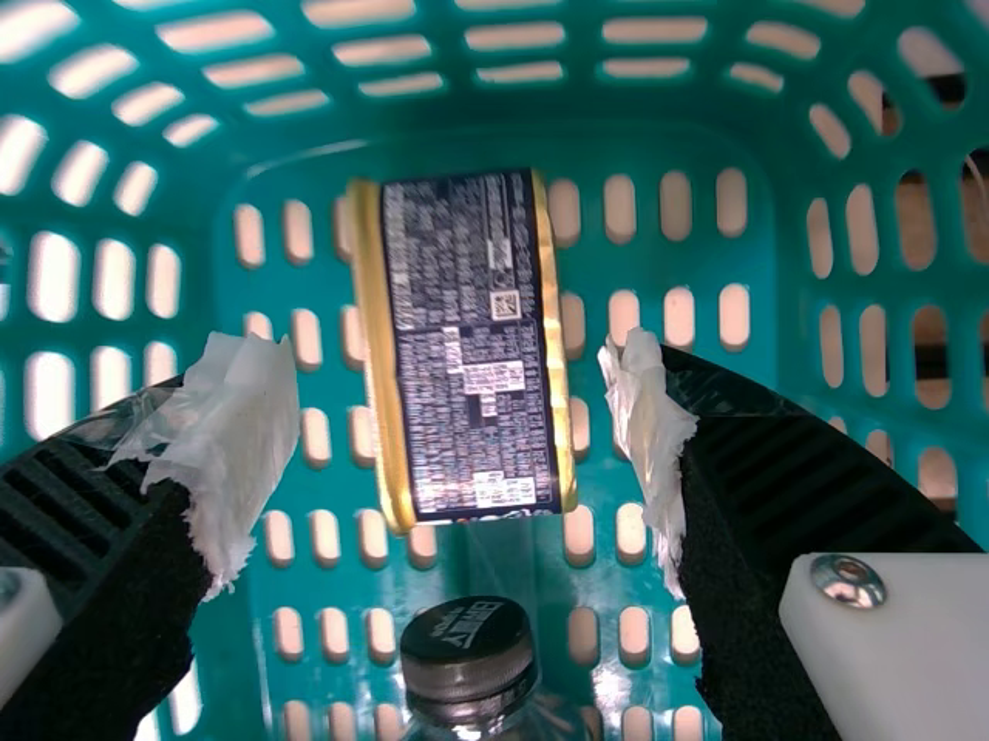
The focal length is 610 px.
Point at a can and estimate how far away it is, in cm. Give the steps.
Location: (470, 346)
Edges: (444, 177), (481, 519)
Size in the image = sqrt((481 - 444)**2 + (519 - 177)**2) = 344 px
Physical size ~ 8.8 cm
Depth = focal length * physical size / size in the image = 610 * 8.8 / 344 = 15.6 cm
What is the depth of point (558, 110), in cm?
19.0
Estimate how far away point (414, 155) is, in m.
0.20
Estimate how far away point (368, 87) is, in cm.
17.1
